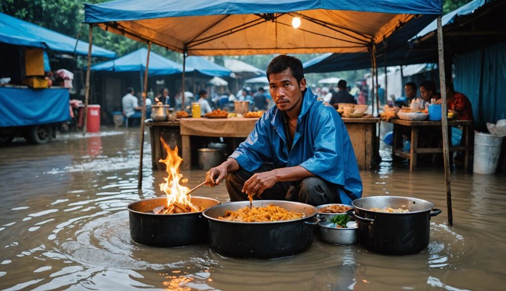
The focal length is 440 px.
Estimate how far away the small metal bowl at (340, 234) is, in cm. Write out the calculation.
Edges: (319, 229), (357, 238)
Physical size ~ 31.2 cm
Apparent size = sqrt((357 - 319)**2 + (238 - 229)**2) = 39 px
Distance from the camera = focal length * physical size / apparent size = 440 * 31.2 / 39 = 352.0 cm
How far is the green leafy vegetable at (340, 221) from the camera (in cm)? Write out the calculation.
Edges: (330, 220), (353, 220)
Physical size ~ 18.5 cm
Apparent size = 353 - 330 = 23 px
Distance from the camera = focal length * physical size / apparent size = 440 * 18.5 / 23 = 353.9 cm
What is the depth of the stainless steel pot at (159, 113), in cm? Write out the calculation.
Edges: (150, 113), (168, 113)
Physical size ~ 32.0 cm
Apparent size = 168 - 150 = 18 px
Distance from the camera = focal length * physical size / apparent size = 440 * 32.0 / 18 = 782.2 cm
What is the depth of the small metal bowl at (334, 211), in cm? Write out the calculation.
Edges: (317, 213), (353, 209)
Physical size ~ 29.8 cm
Apparent size = sqrt((353 - 317)**2 + (213 - 209)**2) = 36 px
Distance from the camera = focal length * physical size / apparent size = 440 * 29.8 / 36 = 364.2 cm
